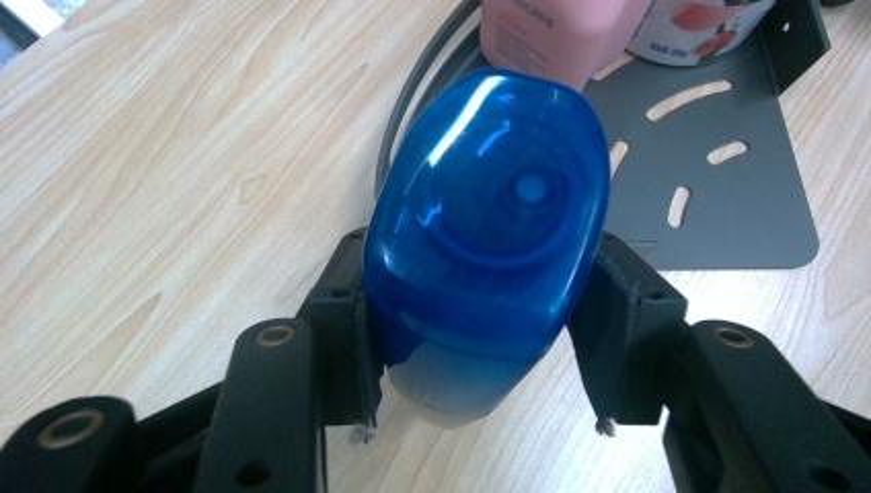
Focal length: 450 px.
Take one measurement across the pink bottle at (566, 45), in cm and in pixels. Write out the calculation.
Physical size ≈ 7.6 cm
Edges: (481, 45), (625, 45)
Size in pixels = 625 - 481 = 144 px
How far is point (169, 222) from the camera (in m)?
0.245
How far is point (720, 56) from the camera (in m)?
0.262
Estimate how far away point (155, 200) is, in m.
0.250
